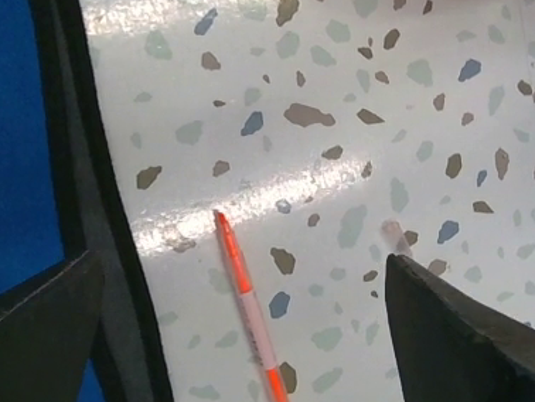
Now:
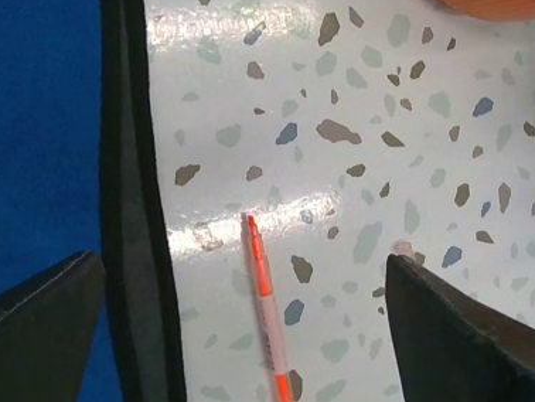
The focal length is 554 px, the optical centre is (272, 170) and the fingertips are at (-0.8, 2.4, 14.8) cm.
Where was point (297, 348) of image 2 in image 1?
[286, 340]
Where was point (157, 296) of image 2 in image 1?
[131, 303]
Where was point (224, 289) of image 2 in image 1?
[202, 289]
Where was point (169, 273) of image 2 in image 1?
[141, 280]
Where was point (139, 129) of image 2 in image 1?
[91, 137]
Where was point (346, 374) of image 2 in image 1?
[342, 361]
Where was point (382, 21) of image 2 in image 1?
out of view
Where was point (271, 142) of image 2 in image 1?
[235, 134]
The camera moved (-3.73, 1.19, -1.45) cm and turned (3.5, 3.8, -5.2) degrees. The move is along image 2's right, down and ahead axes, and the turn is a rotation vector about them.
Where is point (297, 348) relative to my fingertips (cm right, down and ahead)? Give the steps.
In image 1: (286, 340)
Lens distortion: small
Without the rotation = (286, 340) rotated by (-3.5, -3.8, 5.2) degrees = (232, 377)
Disparity in x = 232 − 297 = -65 px
Pixels from centre = 232 − 272 = -40 px
Depth = (focal length × move right − pixels from centre × move ahead) ÷ disparity = (554 × (-3.73) − (-40) × (-1.45)) ÷ (-65) = (-2066.42 − 58) ÷ (-65) = -2124.42 ÷ (-65) = 32.7 cm
Right of the camera = (x − centre x) × depth ÷ focal length = (297 − 272) × 32.7 ÷ 554 = 1.5 cm
Down from the camera = (y − centre y) × depth ÷ focal length = (348 − 170) × 32.7 ÷ 554 = 10.5 cm
From the fingertips = (right, down, depth) − fingertips = (1.5, 10.5, 32.7) − (-0.8, 2.4, 14.8) = (2.3, 8.1, 17.9) cm
If I closed now, would that point be between the fingertips? no
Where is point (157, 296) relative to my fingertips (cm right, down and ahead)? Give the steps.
In image 1: (131, 303)
Lens distortion: small
Without the rotation = (131, 303) rotated by (-3.5, -3.8, 5.2) degrees = (75, 327)
Disparity in x = 75 − 157 = -82 px
Pixels from centre = 75 − 272 = -197 px
Depth = (focal length × move right − pixels from centre × move ahead) ÷ disparity = (554 × (-3.73) − (-197) × (-1.45)) ÷ (-82) = (-2066.42 − 285.65) ÷ (-82) = -2352.07 ÷ (-82) = 28.7 cm
Right of the camera = (x − centre x) × depth ÷ focal length = (157 − 272) × 28.7 ÷ 554 = -6.0 cm
Down from the camera = (y − centre y) × depth ÷ focal length = (296 − 170) × 28.7 ÷ 554 = 6.5 cm
From the fingertips = (right, down, depth) − fingertips = (-6.0, 6.5, 28.7) − (-0.8, 2.4, 14.8) = (-5.2, 4.1, 13.9) cm
If I closed now, would that point be between the fingertips? no
